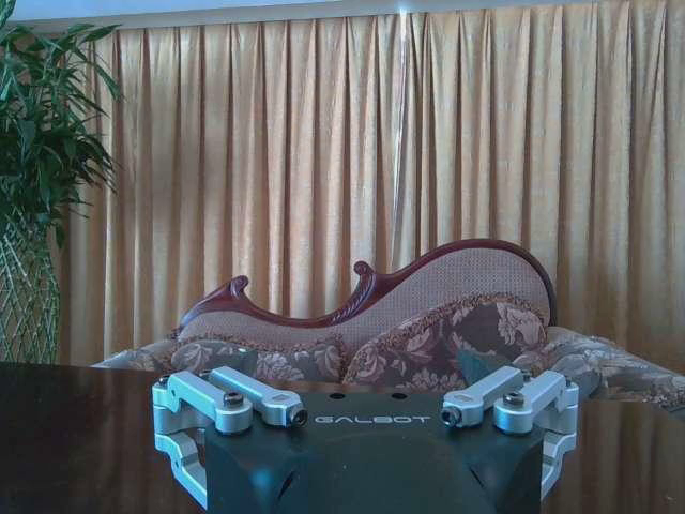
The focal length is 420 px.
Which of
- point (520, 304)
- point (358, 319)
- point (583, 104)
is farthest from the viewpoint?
point (583, 104)

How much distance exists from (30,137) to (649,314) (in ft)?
9.985

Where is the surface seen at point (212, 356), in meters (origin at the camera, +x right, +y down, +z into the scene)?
(-0.485, 0.373, 1.614)

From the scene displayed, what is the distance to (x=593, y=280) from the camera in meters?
2.241

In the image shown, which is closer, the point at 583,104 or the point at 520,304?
the point at 520,304

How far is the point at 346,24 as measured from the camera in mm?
2351

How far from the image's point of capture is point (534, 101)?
2.257 meters

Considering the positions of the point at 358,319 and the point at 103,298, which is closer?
the point at 358,319

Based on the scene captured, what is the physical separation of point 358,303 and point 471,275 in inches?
19.41

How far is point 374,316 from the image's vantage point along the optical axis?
179.8 cm

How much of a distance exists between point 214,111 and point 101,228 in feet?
3.264

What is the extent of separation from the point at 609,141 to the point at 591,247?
1.879 ft

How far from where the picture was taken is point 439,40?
7.587 feet

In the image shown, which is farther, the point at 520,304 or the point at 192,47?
the point at 192,47

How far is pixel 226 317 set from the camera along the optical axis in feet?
6.116

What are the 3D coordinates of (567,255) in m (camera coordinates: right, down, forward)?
(1.241, -0.023, 2.248)

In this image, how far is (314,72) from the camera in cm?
237.9

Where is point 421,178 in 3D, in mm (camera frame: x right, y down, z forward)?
(462, -453, 2326)

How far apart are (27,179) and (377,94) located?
1.756 meters

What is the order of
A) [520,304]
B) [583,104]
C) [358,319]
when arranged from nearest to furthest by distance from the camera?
[520,304] < [358,319] < [583,104]

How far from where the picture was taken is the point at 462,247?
1.771 m

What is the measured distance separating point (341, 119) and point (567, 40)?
1.277 meters

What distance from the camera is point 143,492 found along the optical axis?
0.368 meters
